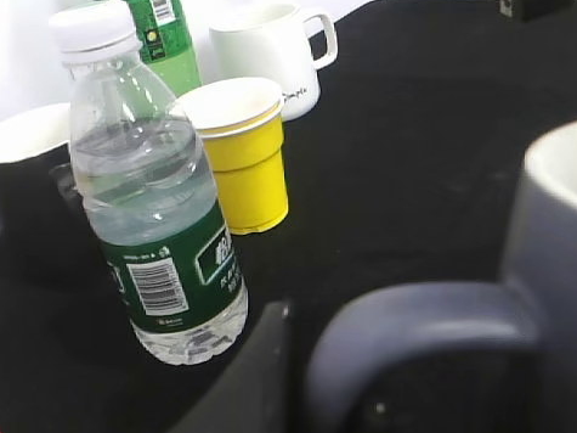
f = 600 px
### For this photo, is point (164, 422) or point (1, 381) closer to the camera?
point (164, 422)

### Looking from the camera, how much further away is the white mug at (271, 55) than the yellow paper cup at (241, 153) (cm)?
15.9 centimeters

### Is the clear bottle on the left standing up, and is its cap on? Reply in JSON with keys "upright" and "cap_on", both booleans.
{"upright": true, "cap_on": true}

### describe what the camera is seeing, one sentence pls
A clear water bottle with a green label stands on a black surface near a yellow paper cup, a white mug and part of a green bottle, with a blurry light-coloured mug up close on the right.

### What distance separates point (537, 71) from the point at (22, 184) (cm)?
42.3 centimeters

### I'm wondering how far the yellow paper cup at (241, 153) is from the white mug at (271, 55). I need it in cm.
19.0 centimeters

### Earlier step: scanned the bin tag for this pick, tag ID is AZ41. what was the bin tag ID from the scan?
The bin tag ID was AZ41.

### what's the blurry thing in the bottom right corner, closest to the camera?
It looks like a white or light grey mug with its handle facing left.

